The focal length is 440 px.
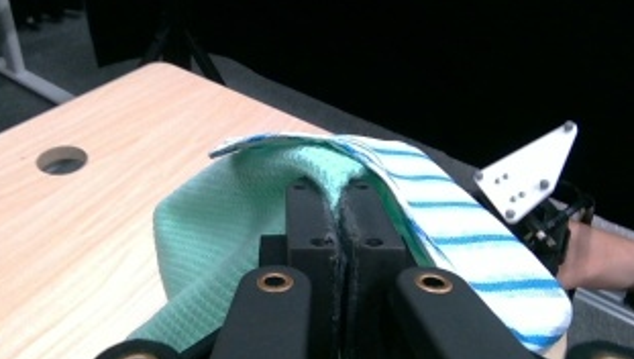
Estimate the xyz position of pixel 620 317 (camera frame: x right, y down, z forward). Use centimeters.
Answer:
(89.4, 40.7, 135.5)

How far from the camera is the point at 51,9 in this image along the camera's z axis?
6.834 ft

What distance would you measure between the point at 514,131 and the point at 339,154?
4.411 ft

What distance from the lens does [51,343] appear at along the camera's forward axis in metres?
0.308

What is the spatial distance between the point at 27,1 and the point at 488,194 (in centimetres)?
233.8

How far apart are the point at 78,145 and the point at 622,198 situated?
4.537 feet

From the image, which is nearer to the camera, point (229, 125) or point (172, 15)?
point (229, 125)

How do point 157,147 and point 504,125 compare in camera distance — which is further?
point 504,125

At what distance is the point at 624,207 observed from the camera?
1.294 metres

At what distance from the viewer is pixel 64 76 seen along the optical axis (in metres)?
1.772

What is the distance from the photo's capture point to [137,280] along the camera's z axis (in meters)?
0.363

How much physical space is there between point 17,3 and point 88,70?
1.711 ft

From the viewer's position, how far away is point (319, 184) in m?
0.107

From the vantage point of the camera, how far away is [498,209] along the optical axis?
1.158ft

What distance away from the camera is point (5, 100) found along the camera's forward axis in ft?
5.118

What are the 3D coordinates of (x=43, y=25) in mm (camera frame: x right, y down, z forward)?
(-1330, -750, 2063)

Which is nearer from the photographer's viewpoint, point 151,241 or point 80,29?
point 151,241

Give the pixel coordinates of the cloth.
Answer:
(457,235)
